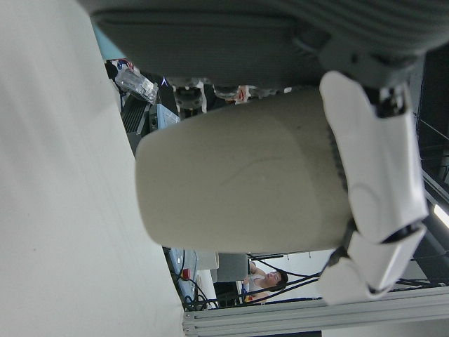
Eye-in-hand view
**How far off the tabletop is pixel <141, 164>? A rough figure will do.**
Measured up from the tabletop, pixel <141, 164> is at 155 mm.

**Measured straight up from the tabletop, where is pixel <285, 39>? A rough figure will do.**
Pixel <285, 39> is 209 mm above the tabletop.

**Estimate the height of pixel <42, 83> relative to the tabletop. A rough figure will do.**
Pixel <42, 83> is 0 mm above the tabletop.

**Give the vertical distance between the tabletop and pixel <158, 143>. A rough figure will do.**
Pixel <158, 143> is 163 mm above the tabletop.

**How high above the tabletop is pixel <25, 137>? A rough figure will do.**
Measured up from the tabletop, pixel <25, 137> is at 0 mm.

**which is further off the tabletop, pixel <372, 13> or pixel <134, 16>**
The one that's higher is pixel <372, 13>.

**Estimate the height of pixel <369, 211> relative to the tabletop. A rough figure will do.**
Measured up from the tabletop, pixel <369, 211> is at 226 mm.

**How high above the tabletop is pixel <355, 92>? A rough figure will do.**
Measured up from the tabletop, pixel <355, 92> is at 223 mm.

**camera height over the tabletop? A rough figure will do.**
The lens's height over the tabletop is 199 mm.

